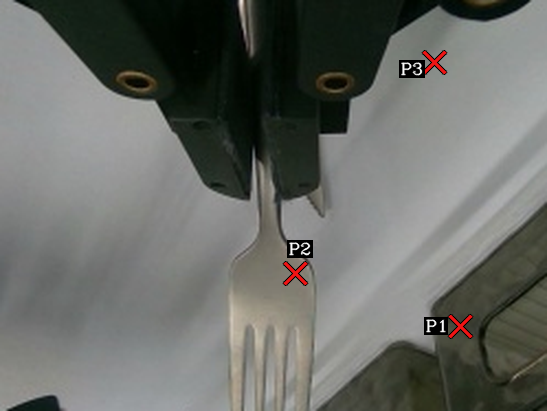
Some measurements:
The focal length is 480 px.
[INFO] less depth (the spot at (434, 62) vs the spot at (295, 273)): the spot at (295, 273)
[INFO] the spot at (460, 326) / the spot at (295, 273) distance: 14 cm
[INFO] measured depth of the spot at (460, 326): 22 cm
